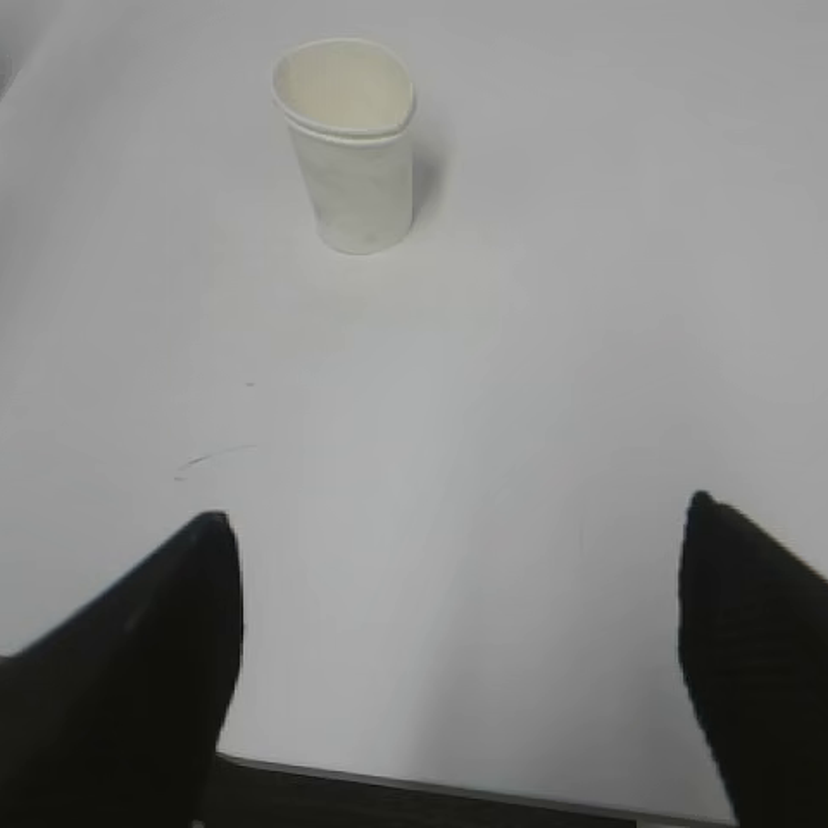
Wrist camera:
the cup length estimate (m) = 0.105
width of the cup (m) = 0.058
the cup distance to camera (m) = 0.389
